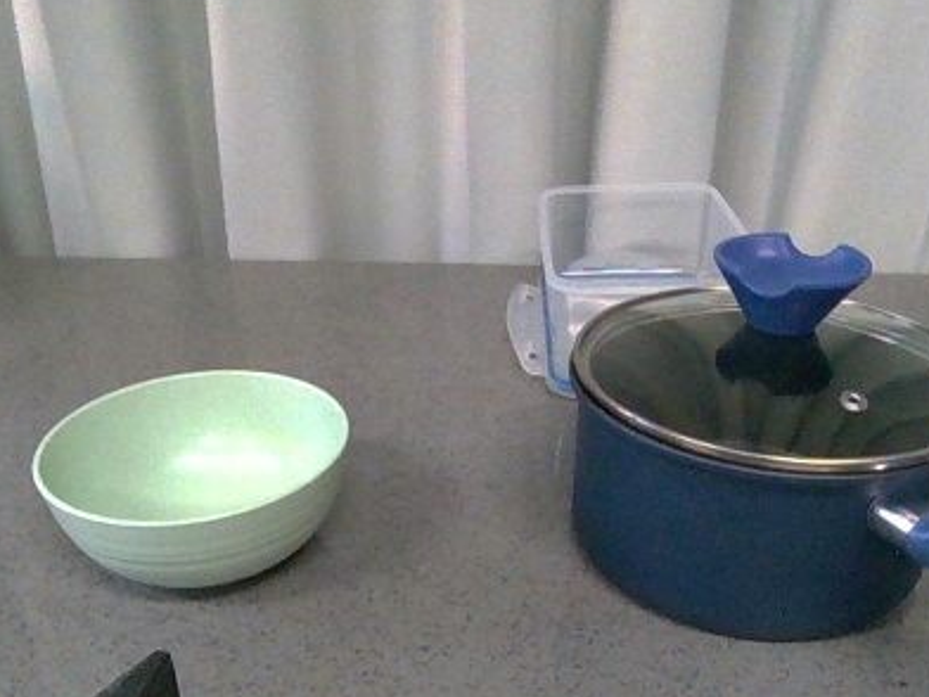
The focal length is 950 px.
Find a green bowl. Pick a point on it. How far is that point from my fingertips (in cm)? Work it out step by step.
Where the fingertips would meet: at (544, 678), depth ≈ 10.0 cm
Green bowl: at (188, 480), depth ≈ 46.6 cm
Forward = object depth - fingertip depth = 46.6 - 10.0 = 36.6 cm
Right of the fingertips ≈ -14.7 cm
Down from the fingertips ≈ -1.6 cm
Distance = sqrt(forward^2 + right^2 + down^2) = sqrt(36.6^2 + (-14.7)^2 + (-1.6)^2) = 39.5 cm
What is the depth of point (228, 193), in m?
0.759
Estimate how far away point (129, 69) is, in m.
0.704
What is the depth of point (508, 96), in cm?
70.0
